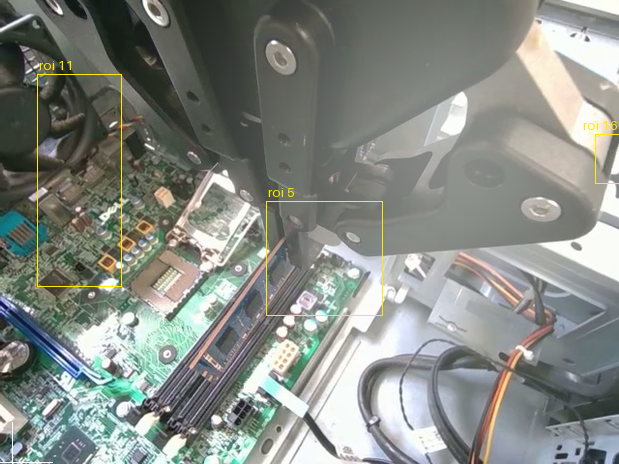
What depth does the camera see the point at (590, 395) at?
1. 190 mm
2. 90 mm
1
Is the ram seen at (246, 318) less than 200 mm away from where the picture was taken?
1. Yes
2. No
1
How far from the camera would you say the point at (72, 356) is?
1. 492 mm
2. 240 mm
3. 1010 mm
2
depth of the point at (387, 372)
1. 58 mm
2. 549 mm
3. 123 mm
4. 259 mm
4
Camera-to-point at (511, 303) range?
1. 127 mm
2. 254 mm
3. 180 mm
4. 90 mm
2
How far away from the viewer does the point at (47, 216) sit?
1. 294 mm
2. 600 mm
1
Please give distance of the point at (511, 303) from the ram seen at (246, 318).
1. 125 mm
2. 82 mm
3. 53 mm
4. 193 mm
4
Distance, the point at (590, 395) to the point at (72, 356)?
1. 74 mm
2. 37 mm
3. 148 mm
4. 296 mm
4
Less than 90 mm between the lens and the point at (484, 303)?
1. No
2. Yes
1
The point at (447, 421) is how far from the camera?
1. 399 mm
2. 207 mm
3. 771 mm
2
